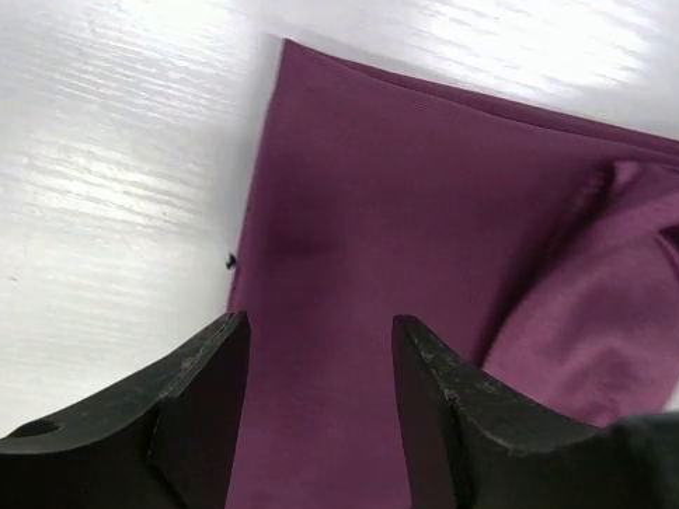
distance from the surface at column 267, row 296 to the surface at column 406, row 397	0.073 metres.
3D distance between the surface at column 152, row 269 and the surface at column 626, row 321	0.161 metres.
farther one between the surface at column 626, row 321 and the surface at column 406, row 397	The surface at column 626, row 321.
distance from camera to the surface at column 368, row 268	0.185 metres.
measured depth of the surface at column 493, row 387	0.093 metres.
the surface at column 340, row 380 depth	0.201 metres.
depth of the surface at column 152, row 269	0.180 metres.
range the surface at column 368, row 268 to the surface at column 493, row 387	0.094 metres.
